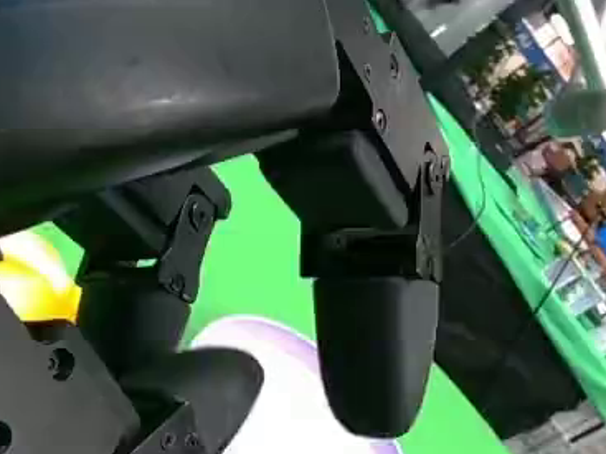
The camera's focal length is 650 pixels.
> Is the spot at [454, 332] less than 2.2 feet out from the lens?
no
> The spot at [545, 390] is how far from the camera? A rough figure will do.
roughly 4 feet
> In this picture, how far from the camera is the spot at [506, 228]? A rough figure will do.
roughly 4 feet
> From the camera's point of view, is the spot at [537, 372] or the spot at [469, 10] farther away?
the spot at [469, 10]
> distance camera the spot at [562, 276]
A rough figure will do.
roughly 4 feet
